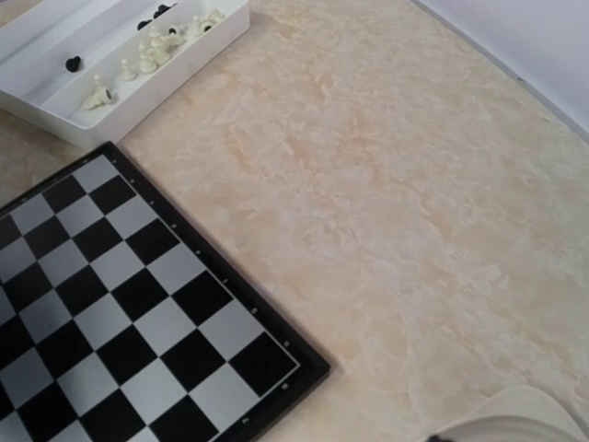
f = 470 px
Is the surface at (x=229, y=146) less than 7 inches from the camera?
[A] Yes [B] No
[B]
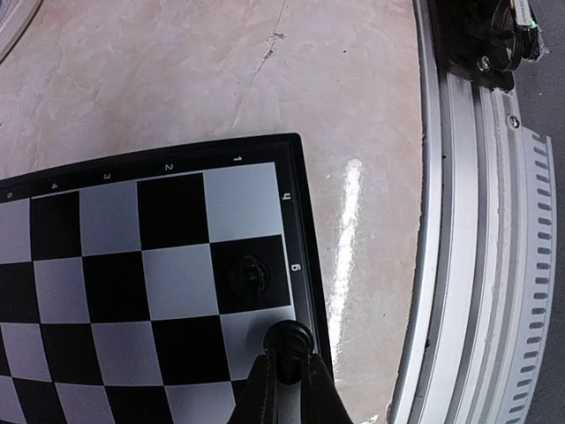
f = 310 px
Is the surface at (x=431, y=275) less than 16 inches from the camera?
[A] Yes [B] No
[A]
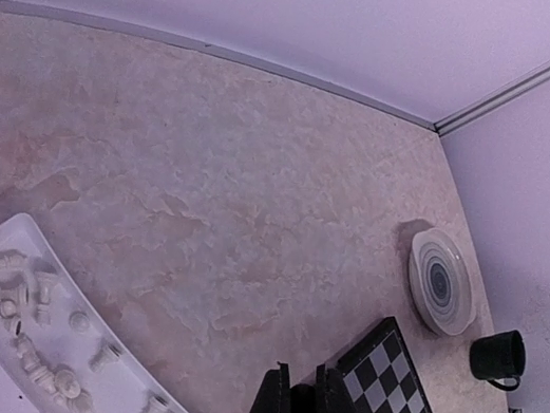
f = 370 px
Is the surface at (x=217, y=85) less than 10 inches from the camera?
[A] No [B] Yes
[A]
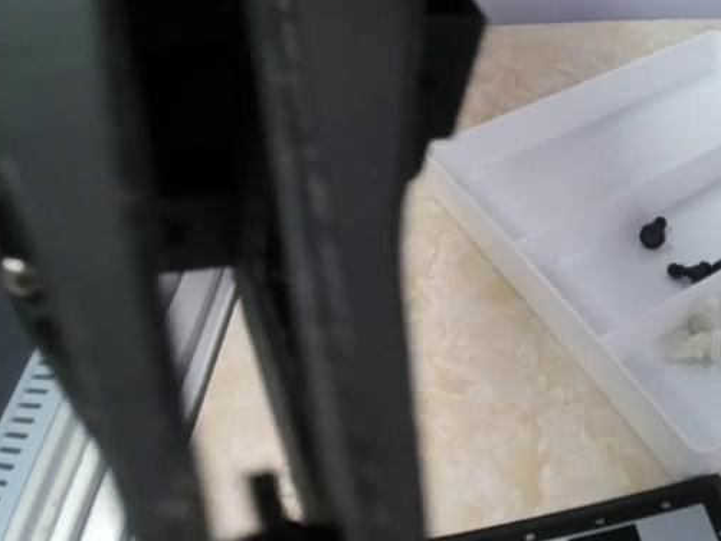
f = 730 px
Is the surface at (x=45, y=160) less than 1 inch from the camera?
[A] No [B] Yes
[A]
